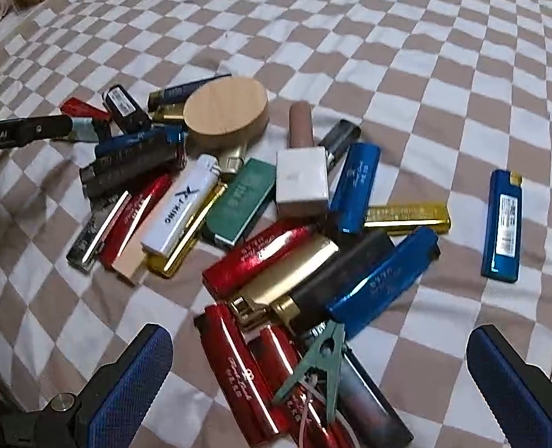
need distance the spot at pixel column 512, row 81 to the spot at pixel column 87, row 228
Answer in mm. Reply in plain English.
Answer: Straight-line distance, the spot at pixel column 512, row 81 to the spot at pixel column 87, row 228: 389 millimetres.
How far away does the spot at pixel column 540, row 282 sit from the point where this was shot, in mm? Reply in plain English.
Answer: The camera is separated from the spot at pixel column 540, row 282 by 172 millimetres.
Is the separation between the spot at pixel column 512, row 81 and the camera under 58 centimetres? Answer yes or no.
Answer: Yes
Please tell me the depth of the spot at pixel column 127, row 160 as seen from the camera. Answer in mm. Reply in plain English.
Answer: The spot at pixel column 127, row 160 sits 246 millimetres from the camera.
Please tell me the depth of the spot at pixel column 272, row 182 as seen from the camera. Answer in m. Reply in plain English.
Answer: The range from the camera to the spot at pixel column 272, row 182 is 0.232 metres.
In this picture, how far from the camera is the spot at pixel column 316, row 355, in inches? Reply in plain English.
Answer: The camera is separated from the spot at pixel column 316, row 355 by 6.3 inches.
